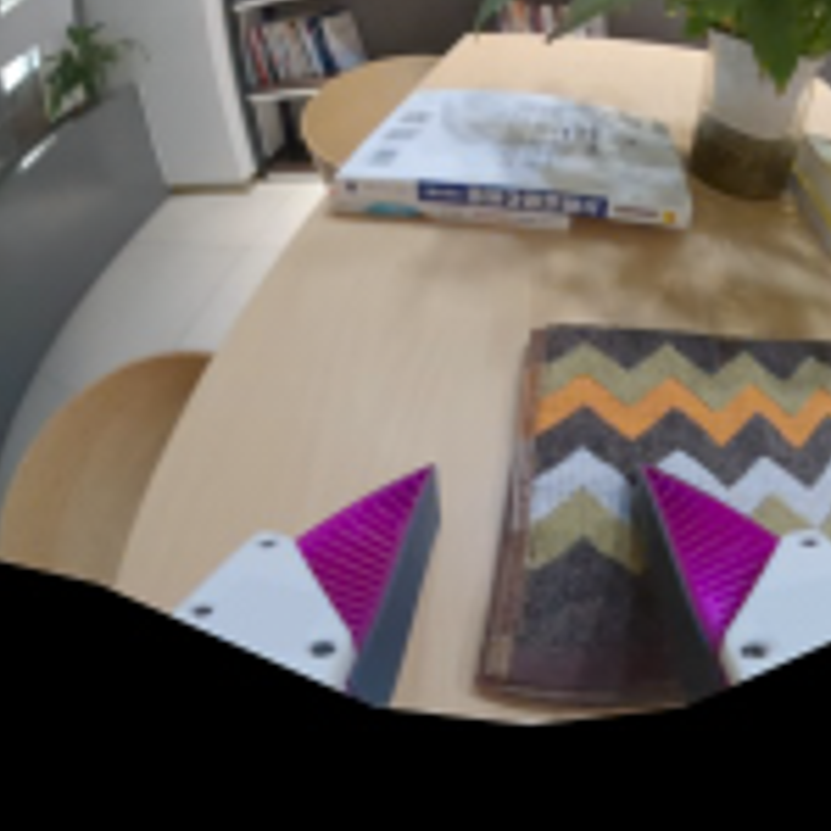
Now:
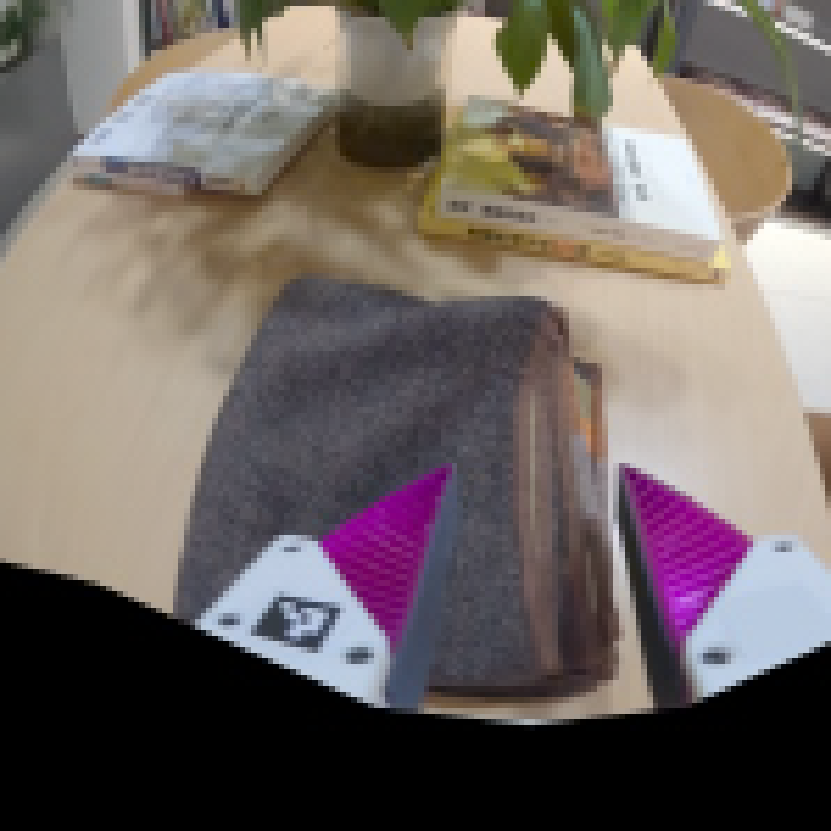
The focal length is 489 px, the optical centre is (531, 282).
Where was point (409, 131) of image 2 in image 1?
[780, 164]
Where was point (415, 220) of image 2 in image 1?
[829, 249]
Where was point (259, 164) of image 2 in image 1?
[679, 193]
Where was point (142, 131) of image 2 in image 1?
[458, 151]
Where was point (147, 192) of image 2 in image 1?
[504, 225]
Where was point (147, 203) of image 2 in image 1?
[514, 239]
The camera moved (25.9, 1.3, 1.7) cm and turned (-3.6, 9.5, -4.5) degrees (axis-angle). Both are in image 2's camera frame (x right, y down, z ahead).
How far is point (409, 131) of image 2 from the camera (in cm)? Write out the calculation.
Match in image 1: (780, 164)
Lens distortion: too large to triangulate
Depth ~ 37.6 cm
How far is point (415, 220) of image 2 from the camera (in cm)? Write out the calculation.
Match in image 1: (829, 249)
Lens distortion: too large to triangulate
Depth ~ 35.0 cm
